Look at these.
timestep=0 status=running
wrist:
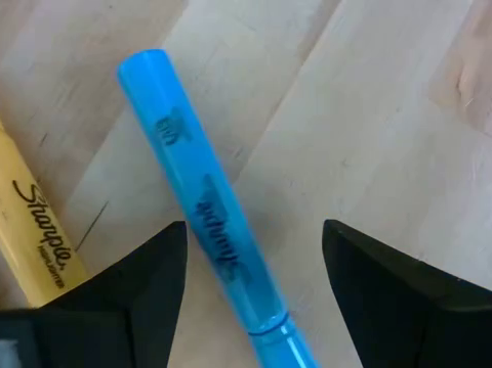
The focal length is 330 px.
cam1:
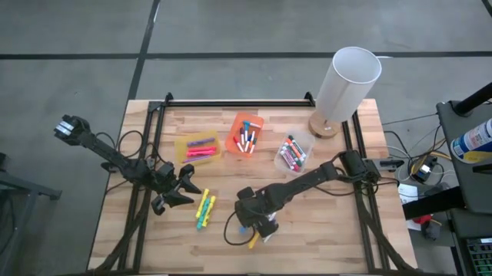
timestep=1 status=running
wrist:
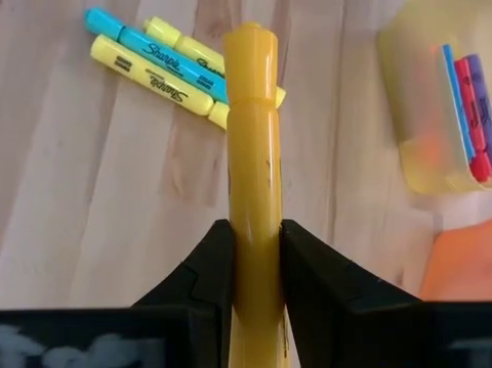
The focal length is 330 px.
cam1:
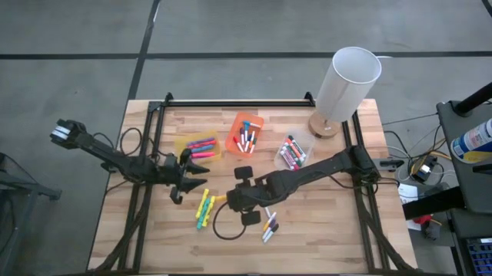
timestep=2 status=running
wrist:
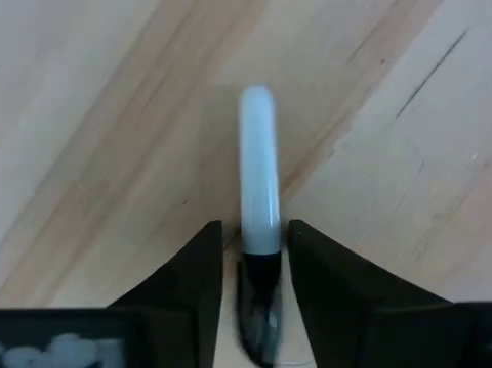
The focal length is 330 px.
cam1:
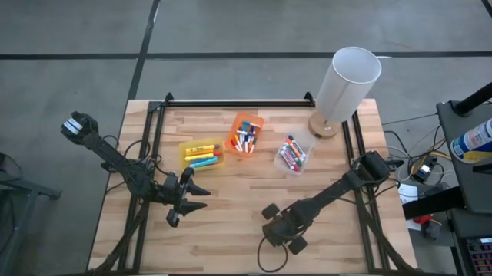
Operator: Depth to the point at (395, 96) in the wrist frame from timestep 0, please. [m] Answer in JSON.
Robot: {"answer_m": 0.125}
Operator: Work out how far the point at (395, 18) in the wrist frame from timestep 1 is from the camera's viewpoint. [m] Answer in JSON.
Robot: {"answer_m": 0.312}
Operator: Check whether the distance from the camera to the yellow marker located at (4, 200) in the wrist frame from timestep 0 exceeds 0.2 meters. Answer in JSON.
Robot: {"answer": false}
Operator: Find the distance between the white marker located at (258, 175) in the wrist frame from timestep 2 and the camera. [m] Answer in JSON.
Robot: {"answer_m": 0.099}
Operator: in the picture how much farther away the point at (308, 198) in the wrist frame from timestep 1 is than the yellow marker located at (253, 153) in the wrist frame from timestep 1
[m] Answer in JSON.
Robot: {"answer_m": 0.185}
